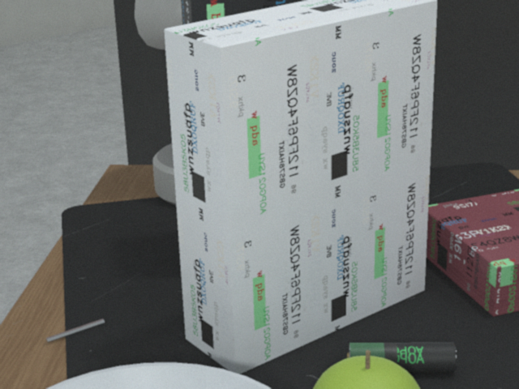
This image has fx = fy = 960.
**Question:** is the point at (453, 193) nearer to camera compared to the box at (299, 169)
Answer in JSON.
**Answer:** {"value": false}

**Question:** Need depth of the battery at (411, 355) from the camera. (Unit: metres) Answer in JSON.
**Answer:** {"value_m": 0.590}

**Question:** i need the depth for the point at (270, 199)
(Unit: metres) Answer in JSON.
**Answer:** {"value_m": 0.573}

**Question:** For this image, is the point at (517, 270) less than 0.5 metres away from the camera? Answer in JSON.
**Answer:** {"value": false}

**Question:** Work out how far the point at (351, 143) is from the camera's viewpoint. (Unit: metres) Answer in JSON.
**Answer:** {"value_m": 0.601}

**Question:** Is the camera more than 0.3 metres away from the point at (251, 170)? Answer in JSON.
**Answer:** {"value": true}

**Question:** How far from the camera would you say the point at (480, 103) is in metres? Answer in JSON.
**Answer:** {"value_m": 0.992}

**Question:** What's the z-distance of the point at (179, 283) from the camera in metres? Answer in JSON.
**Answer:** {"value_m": 0.715}

